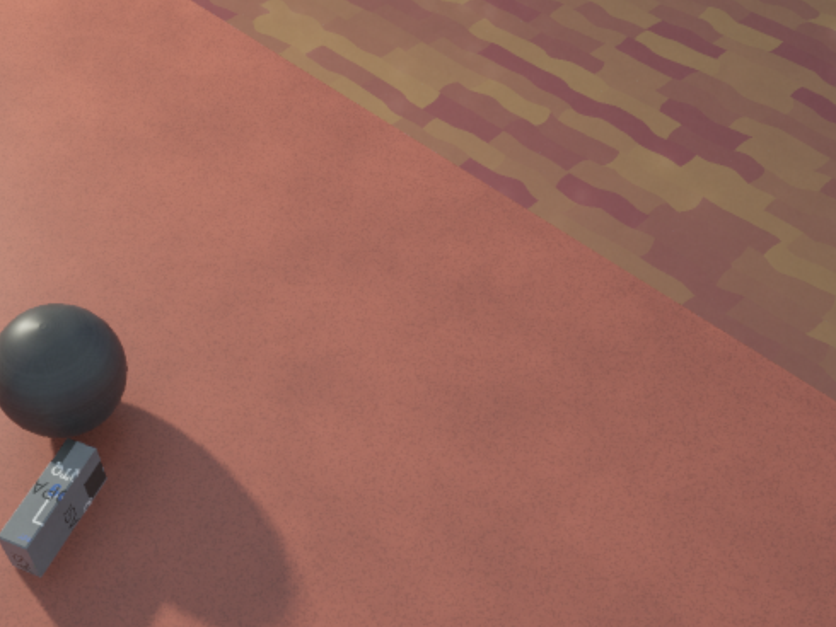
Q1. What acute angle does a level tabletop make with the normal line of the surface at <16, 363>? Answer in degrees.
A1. 52

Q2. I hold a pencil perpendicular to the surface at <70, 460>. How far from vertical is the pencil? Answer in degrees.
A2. 1

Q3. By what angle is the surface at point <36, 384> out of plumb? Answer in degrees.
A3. 40

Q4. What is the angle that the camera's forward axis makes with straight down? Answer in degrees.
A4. 42

